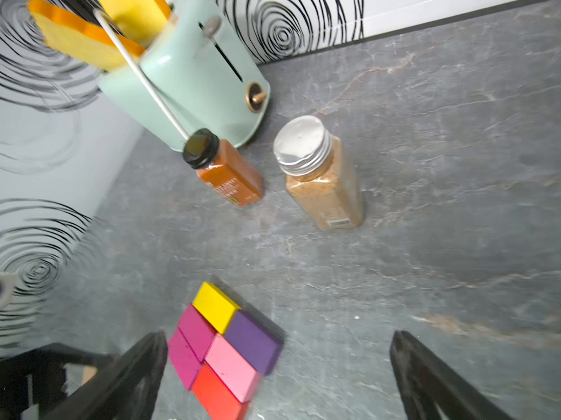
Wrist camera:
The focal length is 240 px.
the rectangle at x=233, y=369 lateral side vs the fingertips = left
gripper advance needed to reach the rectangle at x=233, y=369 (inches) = 3.1
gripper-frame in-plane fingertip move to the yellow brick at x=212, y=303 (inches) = left by 3.2 and down by 5.1
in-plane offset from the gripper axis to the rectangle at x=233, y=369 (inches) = left by 1.8 and down by 5.9
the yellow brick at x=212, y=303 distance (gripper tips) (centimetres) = 20.6
